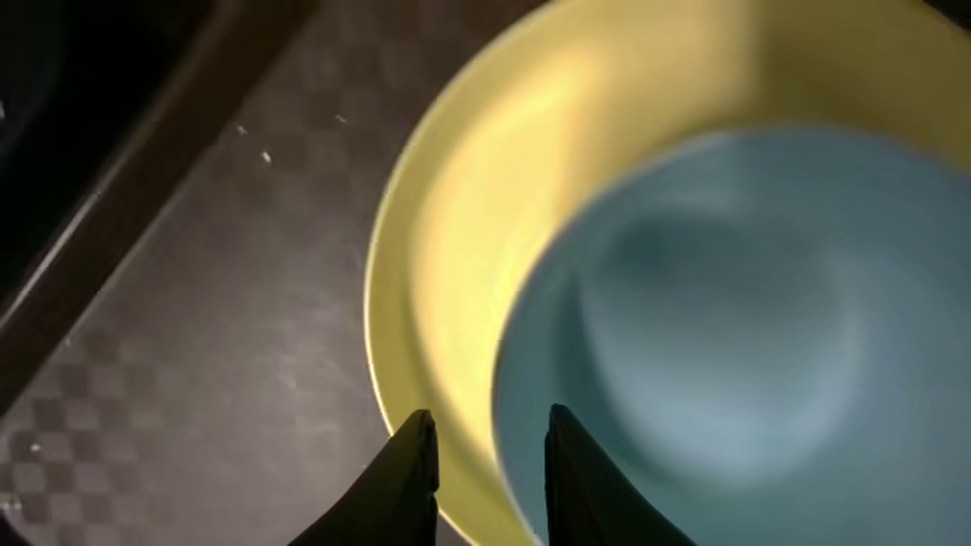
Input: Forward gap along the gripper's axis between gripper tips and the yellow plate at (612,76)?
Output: 3.1 inches
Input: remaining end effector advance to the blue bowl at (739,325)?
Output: 2.1 inches
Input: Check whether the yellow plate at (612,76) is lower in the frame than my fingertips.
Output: no
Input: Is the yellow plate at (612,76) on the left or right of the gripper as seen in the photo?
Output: right
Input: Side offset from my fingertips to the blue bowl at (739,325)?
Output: 3.0 inches right
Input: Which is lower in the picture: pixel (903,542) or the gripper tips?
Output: pixel (903,542)
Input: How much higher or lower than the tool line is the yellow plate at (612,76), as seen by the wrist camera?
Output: 2.5 inches up
